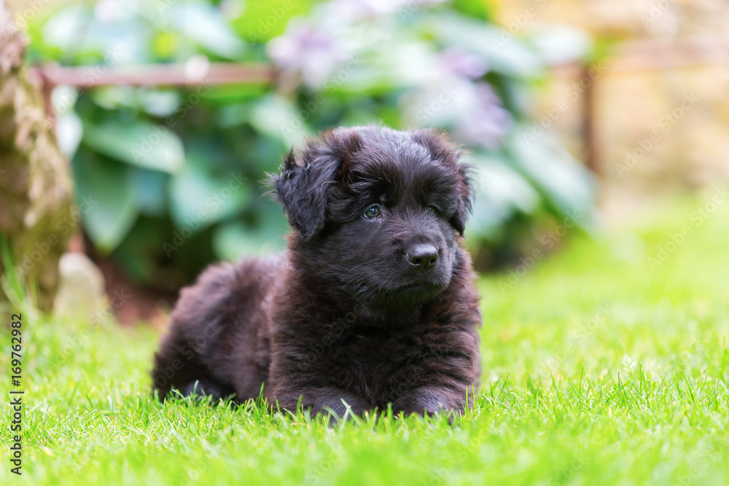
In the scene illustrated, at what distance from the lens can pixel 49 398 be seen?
333cm

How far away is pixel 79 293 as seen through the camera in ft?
17.7

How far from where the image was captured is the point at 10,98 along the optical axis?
4.40 metres

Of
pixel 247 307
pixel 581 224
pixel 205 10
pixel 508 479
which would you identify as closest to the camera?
pixel 508 479

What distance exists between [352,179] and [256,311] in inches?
38.0

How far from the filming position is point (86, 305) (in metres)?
5.48

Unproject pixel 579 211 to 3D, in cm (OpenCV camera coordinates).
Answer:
(253, -37, 852)

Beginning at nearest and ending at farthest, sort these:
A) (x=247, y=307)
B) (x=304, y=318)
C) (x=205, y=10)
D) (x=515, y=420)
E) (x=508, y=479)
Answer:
(x=508, y=479)
(x=515, y=420)
(x=304, y=318)
(x=247, y=307)
(x=205, y=10)

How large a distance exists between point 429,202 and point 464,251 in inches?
15.4

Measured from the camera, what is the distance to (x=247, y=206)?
6688mm

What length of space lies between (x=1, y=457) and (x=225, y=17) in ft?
18.1

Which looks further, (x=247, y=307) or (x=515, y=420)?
(x=247, y=307)

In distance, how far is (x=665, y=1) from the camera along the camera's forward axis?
11188 mm

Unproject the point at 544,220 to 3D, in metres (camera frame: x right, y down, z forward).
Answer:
(2.25, -0.28, 9.11)

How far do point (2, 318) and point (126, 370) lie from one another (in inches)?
40.3

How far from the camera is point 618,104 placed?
1149 centimetres

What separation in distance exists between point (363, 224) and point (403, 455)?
1.05 metres

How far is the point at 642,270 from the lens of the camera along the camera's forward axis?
7.43 meters

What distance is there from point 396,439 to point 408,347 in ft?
2.36

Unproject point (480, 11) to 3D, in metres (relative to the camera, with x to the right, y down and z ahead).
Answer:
(1.41, -2.83, 8.88)

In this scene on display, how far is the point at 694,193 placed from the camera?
37.6 ft

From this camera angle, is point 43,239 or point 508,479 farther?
point 43,239
